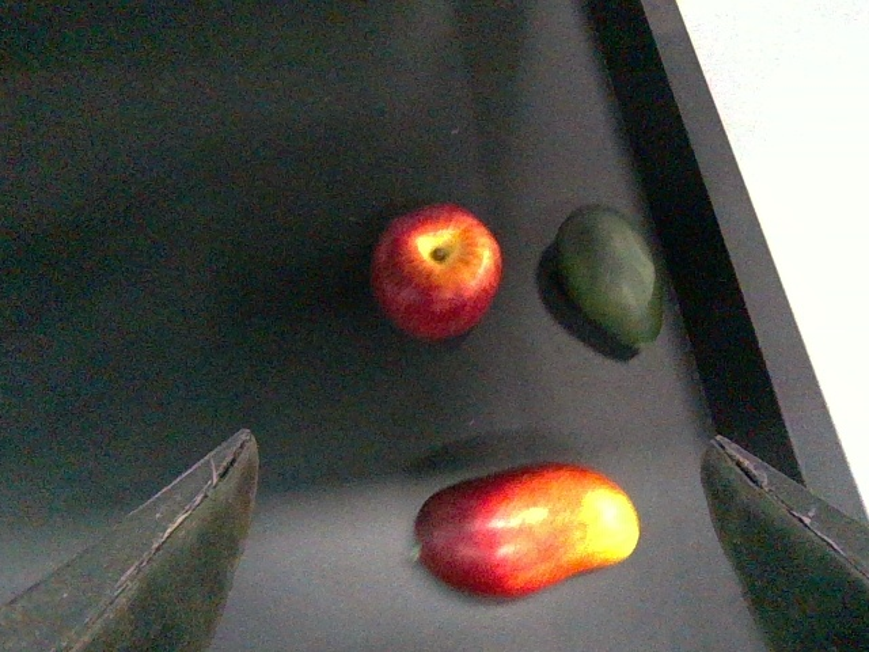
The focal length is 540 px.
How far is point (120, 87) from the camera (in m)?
0.435
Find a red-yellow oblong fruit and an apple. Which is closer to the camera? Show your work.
Red-yellow oblong fruit: at (528, 527), depth ≈ 27.5 cm
Apple: at (435, 269), depth ≈ 31.0 cm
Compare the depths: 27.5 < 31.0
Answer: red-yellow oblong fruit
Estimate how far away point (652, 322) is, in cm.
33.3
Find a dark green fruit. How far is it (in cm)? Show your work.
Position in the image: (610, 276)
Endpoints: (580, 208), (642, 345)
Size in the image = sqrt((642 - 580)^2 + (345 - 208)^2) = 150 px
Real size ≈ 9.8 cm
Depth = focal length * real size / size in the image = 540 * 9.8 / 150 = 35.3 cm
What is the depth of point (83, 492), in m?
0.327
